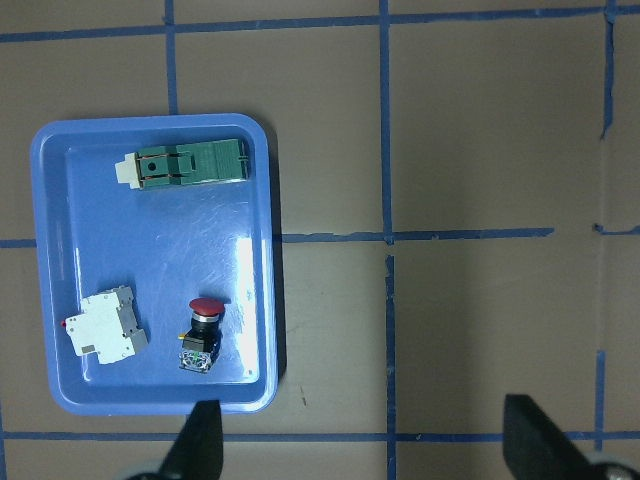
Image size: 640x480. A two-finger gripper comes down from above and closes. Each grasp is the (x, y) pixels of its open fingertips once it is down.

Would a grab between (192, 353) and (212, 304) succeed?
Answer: No

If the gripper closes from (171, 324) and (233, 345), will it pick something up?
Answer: Yes

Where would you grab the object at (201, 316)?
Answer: [[175, 326], [229, 338]]

